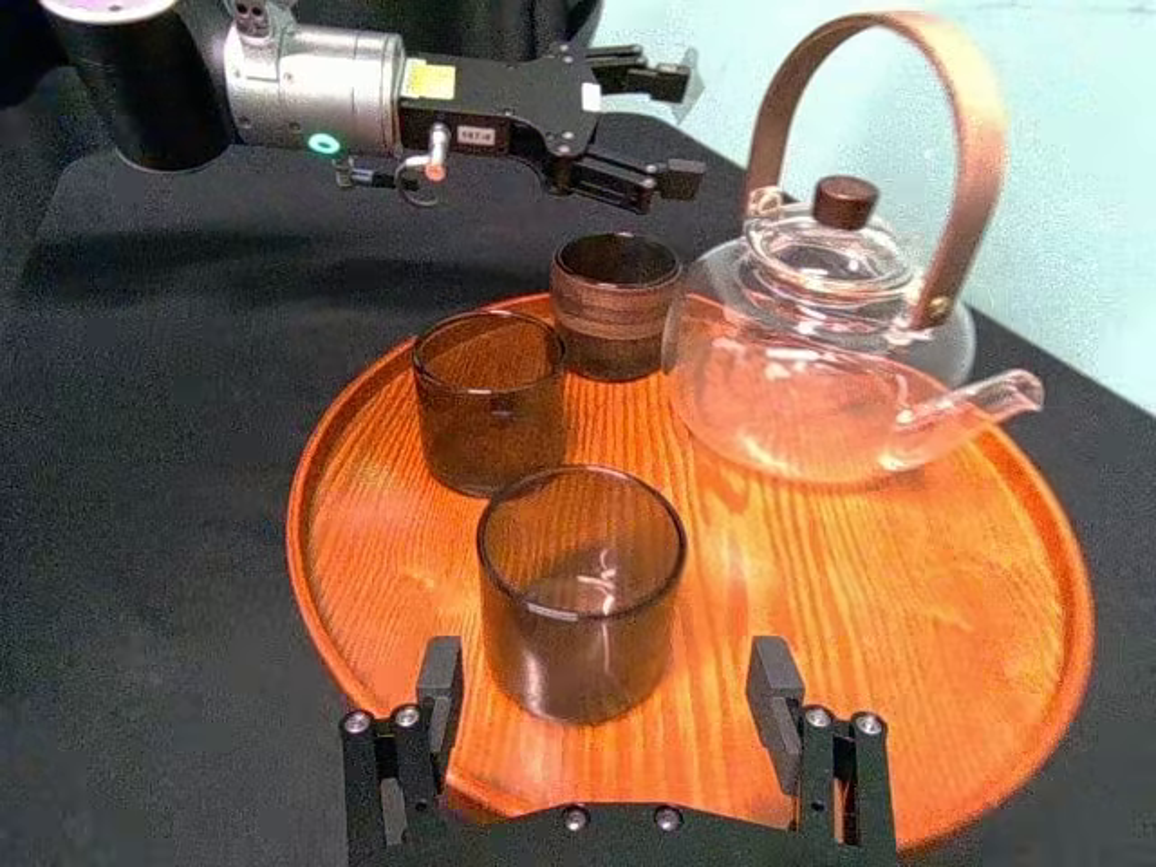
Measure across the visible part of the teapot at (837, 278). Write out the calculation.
Actual size ≈ 18.9 cm
Endpoints: (804, 40), (866, 480)
Apparent size = √((866 − 804)² + (480 − 40)²) = 444 px
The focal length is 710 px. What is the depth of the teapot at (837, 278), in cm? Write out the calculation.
Depth = focal length × actual size ÷ apparent size = 710 × 18.9 ÷ 444 = 30.2 cm
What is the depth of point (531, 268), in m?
0.509
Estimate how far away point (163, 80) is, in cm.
31.5
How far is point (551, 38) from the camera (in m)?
0.930
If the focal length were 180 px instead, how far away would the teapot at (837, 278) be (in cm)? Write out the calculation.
Depth = focal length × actual size ÷ apparent size = 180 × 18.9 ÷ 444 = 7.7 cm
